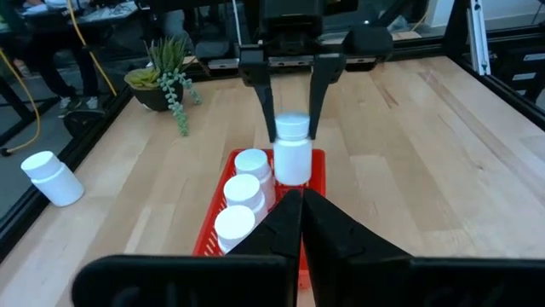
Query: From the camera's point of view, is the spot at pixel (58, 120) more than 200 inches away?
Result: No.
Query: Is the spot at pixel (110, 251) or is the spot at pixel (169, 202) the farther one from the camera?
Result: The spot at pixel (169, 202).
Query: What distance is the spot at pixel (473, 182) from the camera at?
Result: Approx. 13.3 inches.
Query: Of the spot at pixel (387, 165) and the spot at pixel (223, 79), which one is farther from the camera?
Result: The spot at pixel (223, 79).
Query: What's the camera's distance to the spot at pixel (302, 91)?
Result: Approx. 21.9 inches.
